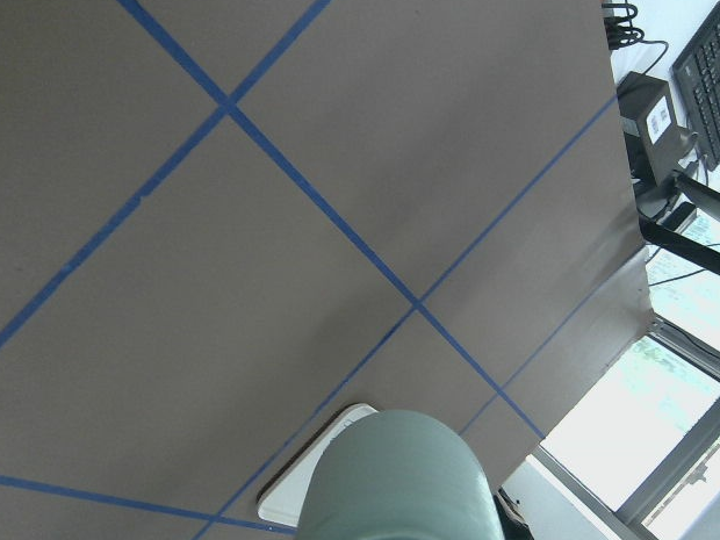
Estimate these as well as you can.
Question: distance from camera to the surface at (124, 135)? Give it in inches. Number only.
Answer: 16.2

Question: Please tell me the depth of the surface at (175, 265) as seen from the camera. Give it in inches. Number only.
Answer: 19.4

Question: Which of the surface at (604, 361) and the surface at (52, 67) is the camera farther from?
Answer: surface at (604, 361)

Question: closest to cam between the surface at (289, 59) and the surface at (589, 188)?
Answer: surface at (289, 59)

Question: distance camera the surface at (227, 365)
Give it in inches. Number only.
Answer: 23.3

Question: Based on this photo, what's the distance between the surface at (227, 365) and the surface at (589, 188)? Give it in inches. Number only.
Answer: 23.5

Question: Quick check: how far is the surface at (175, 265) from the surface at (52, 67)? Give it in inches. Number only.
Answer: 7.5

